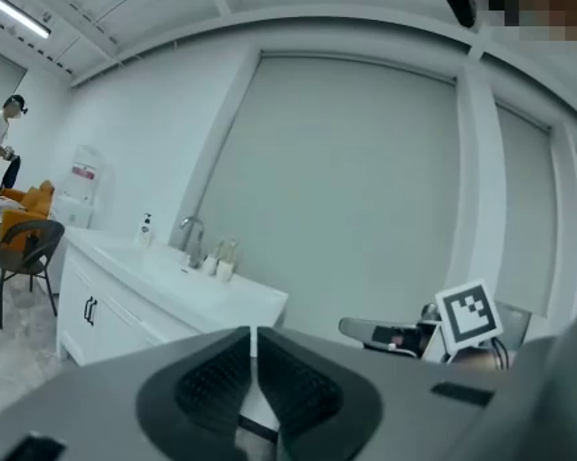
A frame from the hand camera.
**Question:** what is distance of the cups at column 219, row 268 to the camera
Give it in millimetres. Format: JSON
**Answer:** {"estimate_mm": 908}

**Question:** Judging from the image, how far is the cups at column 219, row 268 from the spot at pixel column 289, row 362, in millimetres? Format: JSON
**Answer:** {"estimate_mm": 905}

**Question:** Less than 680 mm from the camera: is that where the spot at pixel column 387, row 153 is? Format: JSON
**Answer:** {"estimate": false}

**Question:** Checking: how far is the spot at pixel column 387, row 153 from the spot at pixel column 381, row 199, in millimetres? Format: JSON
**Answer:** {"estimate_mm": 302}

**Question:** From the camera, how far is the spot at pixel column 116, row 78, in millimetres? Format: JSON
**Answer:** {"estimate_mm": 1608}

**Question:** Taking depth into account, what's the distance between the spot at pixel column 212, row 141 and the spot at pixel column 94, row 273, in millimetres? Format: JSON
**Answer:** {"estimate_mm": 1047}

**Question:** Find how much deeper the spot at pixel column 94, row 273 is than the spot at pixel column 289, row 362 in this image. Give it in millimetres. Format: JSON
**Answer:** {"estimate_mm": 483}

